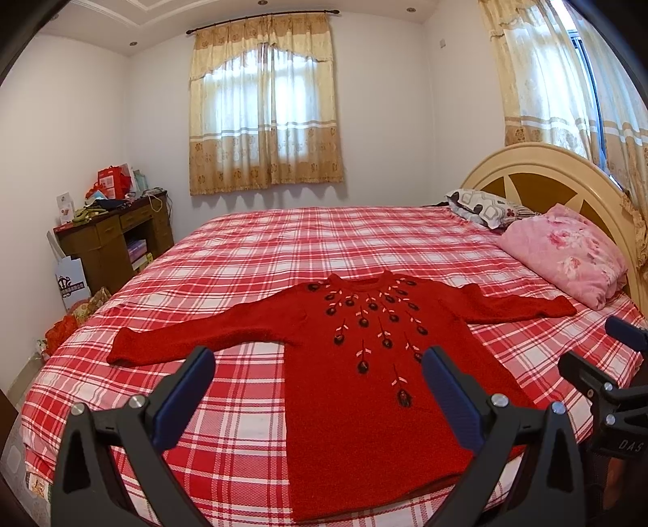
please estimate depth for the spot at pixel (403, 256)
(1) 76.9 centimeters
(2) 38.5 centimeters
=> (1)
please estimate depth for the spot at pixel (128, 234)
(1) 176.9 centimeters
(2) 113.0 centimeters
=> (1)
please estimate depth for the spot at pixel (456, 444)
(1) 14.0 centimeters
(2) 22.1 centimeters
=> (2)
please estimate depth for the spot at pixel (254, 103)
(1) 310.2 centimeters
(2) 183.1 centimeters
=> (2)
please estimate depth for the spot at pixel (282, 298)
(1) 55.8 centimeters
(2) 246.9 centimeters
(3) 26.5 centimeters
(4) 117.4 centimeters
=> (1)
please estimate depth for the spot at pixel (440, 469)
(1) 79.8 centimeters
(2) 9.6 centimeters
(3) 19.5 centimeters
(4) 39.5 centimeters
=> (3)
